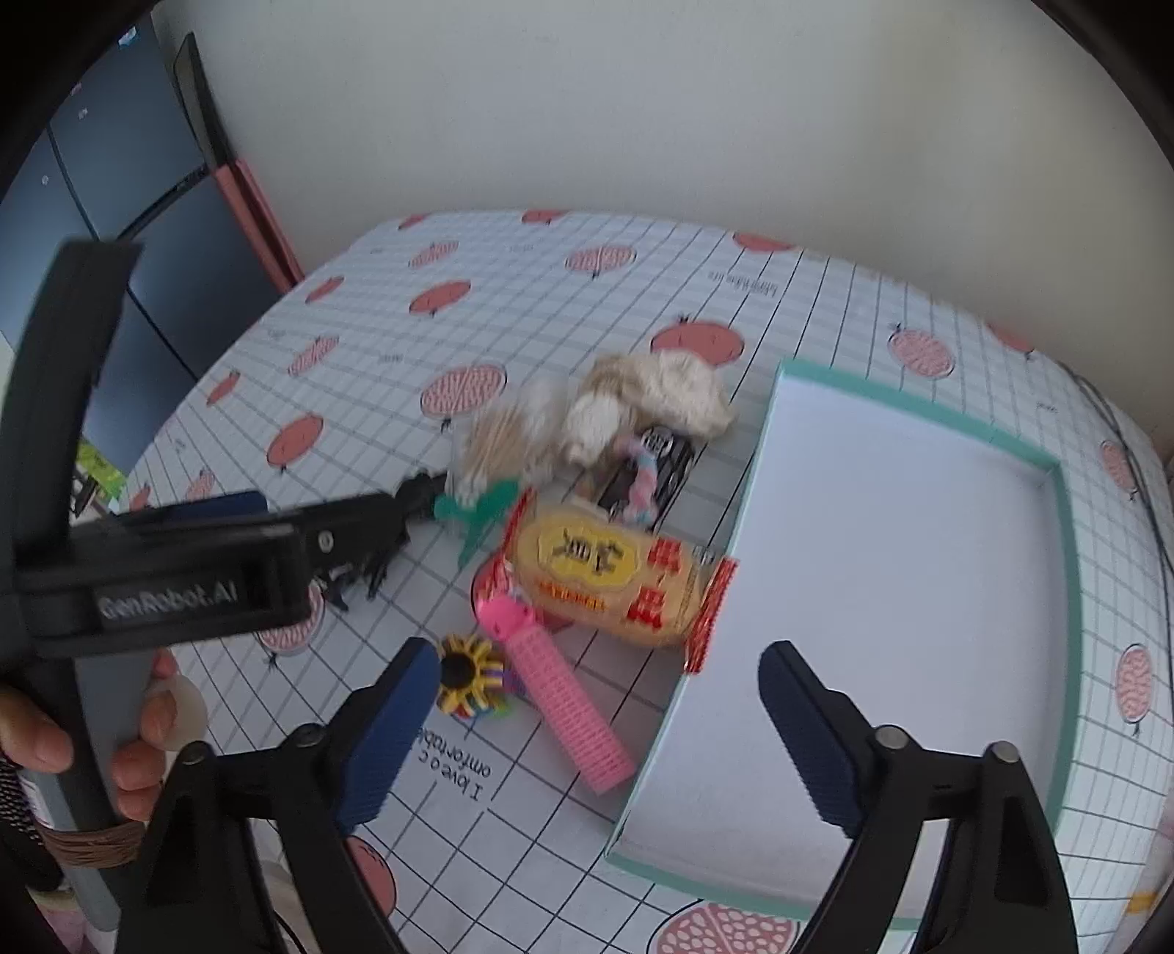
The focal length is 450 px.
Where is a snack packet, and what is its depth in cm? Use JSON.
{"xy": [613, 580], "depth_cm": 17.5}
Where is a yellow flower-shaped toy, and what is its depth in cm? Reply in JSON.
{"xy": [470, 676], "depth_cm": 17.5}
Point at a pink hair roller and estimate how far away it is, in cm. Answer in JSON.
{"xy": [566, 694], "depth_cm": 18.1}
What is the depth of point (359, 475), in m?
0.304
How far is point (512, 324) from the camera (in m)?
0.369
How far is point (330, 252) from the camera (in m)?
1.002
